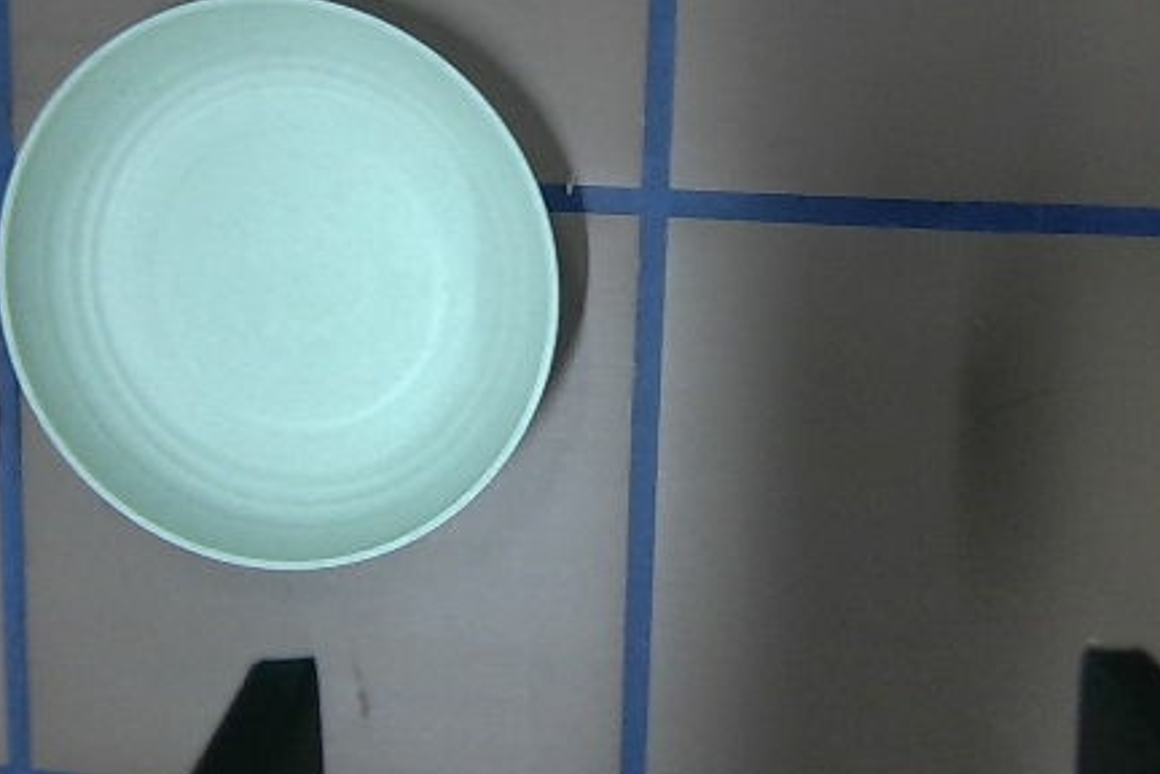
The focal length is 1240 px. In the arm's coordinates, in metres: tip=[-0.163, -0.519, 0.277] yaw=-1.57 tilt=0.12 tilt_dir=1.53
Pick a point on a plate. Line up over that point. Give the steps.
Plate: at (280, 262)
Where the gripper would land: (723, 320)
Gap right in the image: about -0.160 m
Gap up in the image: about 0.020 m
Image right, in the arm's axes = (cos(yaw), sin(yaw)) = (cos(-1.57), sin(-1.57)) = (0.001, -1.000)
Image up, in the arm's axes = (-sin(yaw), cos(yaw)) = (1.000, 0.001)
Move = gap right * image right + gap up * image up = -0.160 * (0.001, -1.000) + 0.020 * (1.000, 0.001) = (0.020, 0.160) m
Goal = tip + move = (-0.163, -0.519) + (0.020, 0.160) = (-0.143, -0.359) m
Length of the move = sqrt(0.020^2 + 0.160^2) = 0.161 m
Lined up already (within 0.02 m)? 0.161 >= 0.02, so no
